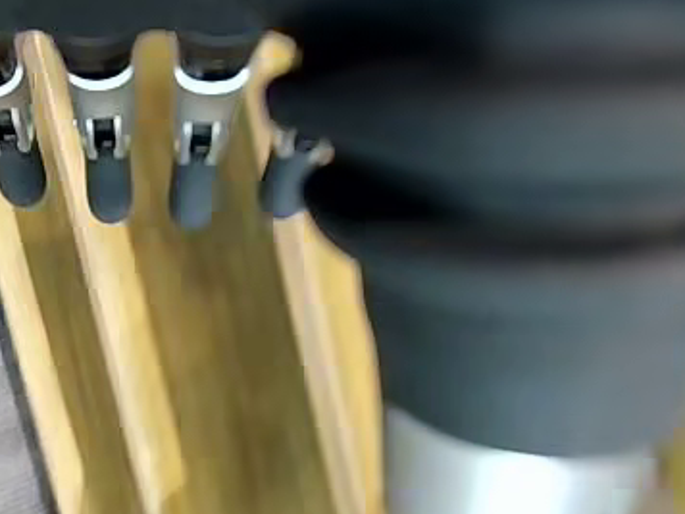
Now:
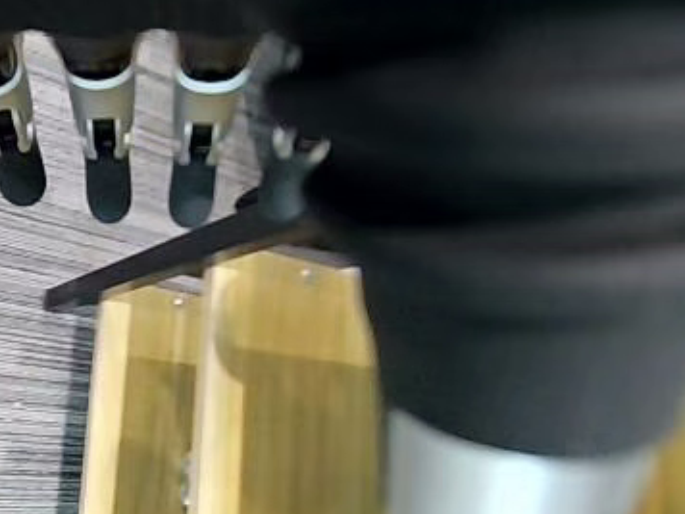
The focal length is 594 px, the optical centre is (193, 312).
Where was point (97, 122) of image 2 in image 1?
on the gripper
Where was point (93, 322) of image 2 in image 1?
out of view
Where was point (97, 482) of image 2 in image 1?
[13, 293]
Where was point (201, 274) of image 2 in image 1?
hidden
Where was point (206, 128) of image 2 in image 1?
on the gripper
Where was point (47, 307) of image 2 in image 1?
out of view
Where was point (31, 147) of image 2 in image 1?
on the gripper
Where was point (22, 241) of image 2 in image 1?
out of view
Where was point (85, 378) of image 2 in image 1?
out of view
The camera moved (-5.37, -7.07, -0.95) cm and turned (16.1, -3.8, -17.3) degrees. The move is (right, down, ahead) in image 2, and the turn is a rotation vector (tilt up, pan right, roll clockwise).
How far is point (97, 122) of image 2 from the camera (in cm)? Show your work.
Same point in image 1: it moves with the camera, so can't triangulate
Estimated depth ≈ 15.2 cm
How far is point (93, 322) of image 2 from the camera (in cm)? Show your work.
Same point in image 1: out of view, so can't triangulate
Estimated depth ≈ 69.9 cm
